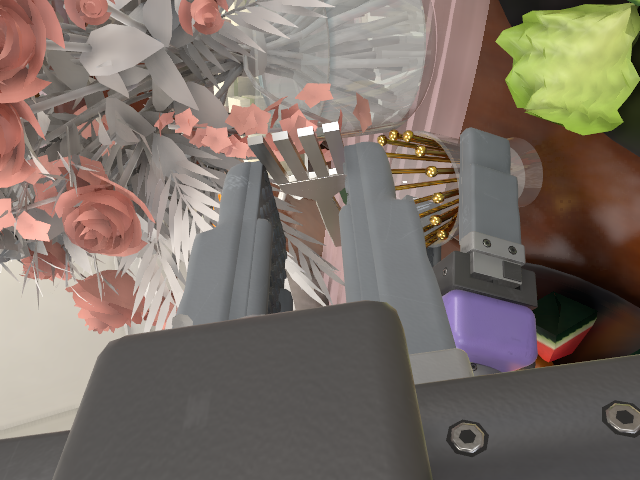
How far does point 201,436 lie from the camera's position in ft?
0.154

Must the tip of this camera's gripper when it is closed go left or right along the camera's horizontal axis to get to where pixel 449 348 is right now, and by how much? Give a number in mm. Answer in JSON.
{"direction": "right", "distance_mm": 22}

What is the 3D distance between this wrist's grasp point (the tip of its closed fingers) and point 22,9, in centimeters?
17.0

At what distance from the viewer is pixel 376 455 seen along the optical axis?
0.043 meters

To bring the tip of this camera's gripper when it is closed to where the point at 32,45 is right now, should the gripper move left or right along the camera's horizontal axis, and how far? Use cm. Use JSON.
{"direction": "left", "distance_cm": 12.5}

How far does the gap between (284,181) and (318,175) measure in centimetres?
1.0

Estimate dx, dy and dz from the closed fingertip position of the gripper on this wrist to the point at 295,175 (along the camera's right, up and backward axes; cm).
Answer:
(-0.5, 0.6, -0.4)

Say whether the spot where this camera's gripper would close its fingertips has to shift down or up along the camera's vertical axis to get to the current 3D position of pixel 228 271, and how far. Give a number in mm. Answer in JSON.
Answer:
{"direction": "down", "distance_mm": 19}

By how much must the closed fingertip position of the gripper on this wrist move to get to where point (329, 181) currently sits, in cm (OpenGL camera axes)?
(0.5, 0.5, -1.3)

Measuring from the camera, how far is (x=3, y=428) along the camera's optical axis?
118.67 inches

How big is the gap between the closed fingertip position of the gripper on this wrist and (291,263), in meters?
0.226

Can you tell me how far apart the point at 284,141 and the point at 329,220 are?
0.305ft

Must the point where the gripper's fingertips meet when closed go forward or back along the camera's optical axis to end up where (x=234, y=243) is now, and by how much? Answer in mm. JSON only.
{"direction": "back", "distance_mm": 37}

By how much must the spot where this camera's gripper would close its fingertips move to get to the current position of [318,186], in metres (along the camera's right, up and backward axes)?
(0.001, 0.004, -0.017)

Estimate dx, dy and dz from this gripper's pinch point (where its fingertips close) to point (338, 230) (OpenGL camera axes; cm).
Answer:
(1.0, -0.8, -9.0)

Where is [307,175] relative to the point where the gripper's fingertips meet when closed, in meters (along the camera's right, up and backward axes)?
(-0.002, 0.006, -0.005)

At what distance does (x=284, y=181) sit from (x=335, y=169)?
0.015 metres

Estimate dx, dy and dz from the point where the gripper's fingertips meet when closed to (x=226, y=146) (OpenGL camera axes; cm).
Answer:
(-5.0, 4.0, -16.0)

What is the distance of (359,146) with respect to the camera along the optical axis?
14.5 centimetres

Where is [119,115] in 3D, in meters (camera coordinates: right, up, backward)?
(-0.120, 0.074, -0.340)
